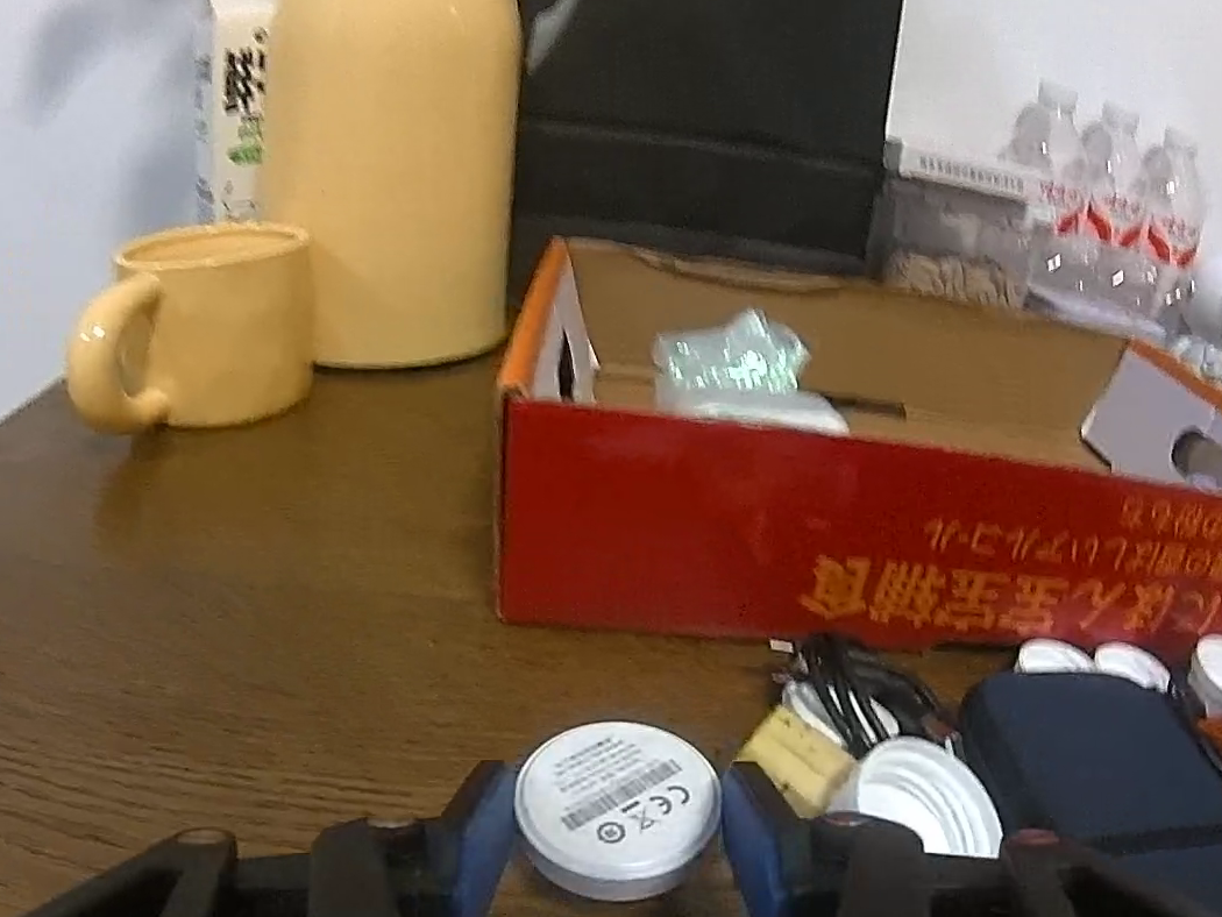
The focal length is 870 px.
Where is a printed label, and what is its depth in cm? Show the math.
Pixel: (619, 822)
Opposite edges: (562, 809), (679, 762)
Apparent size = √((679 - 562)² + (809 - 762)²) = 126 px
Actual size ≈ 2.2 cm
Depth = focal length × actual size / apparent size = 870 × 2.2 / 126 = 15.2 cm
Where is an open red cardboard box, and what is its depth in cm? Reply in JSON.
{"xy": [861, 537], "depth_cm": 23.4}
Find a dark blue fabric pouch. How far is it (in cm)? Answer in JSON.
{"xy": [1117, 781], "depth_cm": 17.6}
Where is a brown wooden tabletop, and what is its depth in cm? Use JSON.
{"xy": [105, 630], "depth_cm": 22.9}
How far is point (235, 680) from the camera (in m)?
0.219
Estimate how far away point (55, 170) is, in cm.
59.4
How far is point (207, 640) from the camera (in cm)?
23.2
